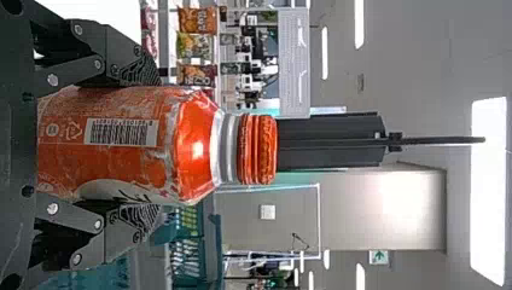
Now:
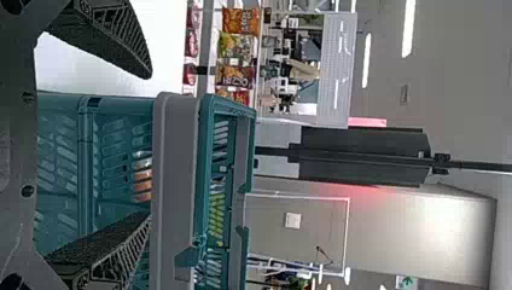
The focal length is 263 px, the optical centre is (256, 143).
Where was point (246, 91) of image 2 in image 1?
[210, 89]
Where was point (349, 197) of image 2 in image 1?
[318, 183]
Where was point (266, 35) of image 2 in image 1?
[223, 33]
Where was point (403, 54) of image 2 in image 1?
[357, 45]
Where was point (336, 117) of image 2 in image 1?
[299, 109]
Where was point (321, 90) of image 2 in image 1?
[282, 83]
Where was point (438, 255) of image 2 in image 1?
[402, 227]
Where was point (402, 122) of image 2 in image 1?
[360, 107]
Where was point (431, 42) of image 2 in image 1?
[380, 32]
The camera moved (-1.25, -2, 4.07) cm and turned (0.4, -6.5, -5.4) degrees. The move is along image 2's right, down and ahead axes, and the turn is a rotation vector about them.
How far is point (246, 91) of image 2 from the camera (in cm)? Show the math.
Same point in image 1: (210, 89)
Lens distortion: small
With the camera's turn undone = (210, 89) rotated by (-0.4, 6.5, 5.4) degrees = (245, 89)
Disparity in y = 89 − 91 = -2 px, too small to triangulate
Estimated depth ≈ 163.0 cm
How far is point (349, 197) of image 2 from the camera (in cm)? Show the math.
Same point in image 1: (318, 183)
Lens distortion: small
With the camera's turn undone = (318, 183) rotated by (-0.4, 6.5, 5.4) degrees = (346, 194)
Disparity in x = 346 − 349 = -3 px, too small to triangulate
Estimated depth ≈ 216.3 cm
